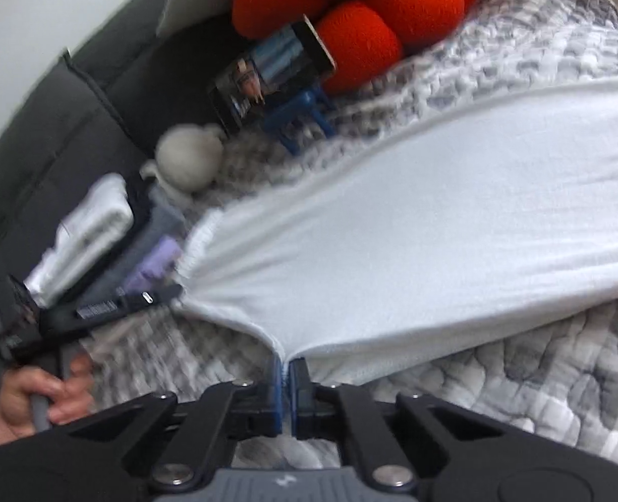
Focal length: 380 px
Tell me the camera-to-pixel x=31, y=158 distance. 58.7cm.
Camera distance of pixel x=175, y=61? 63.7cm.
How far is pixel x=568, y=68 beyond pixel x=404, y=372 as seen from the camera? 5.5cm.
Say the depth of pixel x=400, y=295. 15.7cm.
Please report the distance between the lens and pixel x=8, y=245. 60.7cm.
